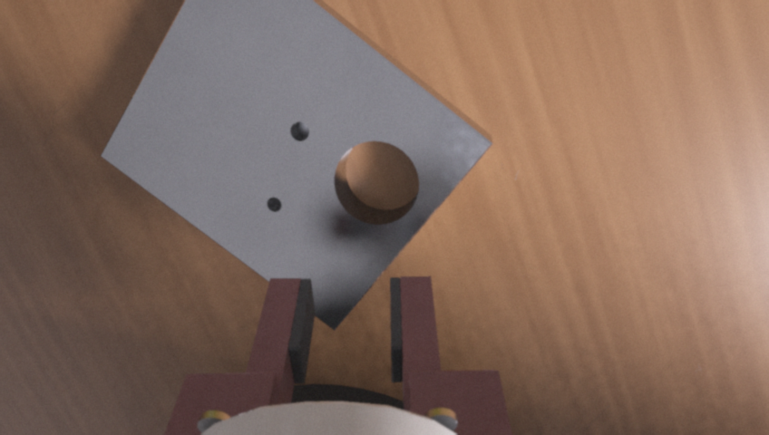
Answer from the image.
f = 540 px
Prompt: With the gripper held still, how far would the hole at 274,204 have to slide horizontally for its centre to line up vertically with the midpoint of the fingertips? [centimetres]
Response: Approximately 3cm.

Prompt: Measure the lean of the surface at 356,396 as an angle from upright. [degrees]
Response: Approximately 3°.

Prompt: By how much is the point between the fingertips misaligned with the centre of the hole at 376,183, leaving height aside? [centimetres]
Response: Approximately 2cm.

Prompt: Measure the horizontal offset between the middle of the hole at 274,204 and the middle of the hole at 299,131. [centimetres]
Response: Approximately 2cm.

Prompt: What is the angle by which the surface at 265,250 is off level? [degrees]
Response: Approximately 0°.

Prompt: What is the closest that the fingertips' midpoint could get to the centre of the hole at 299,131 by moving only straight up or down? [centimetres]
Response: Approximately 4cm.

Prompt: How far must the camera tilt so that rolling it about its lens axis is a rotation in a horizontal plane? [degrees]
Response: Approximately 20°.

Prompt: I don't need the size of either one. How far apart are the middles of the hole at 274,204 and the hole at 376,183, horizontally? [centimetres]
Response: Approximately 3cm.

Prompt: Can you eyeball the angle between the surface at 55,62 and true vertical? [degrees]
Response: Approximately 90°.

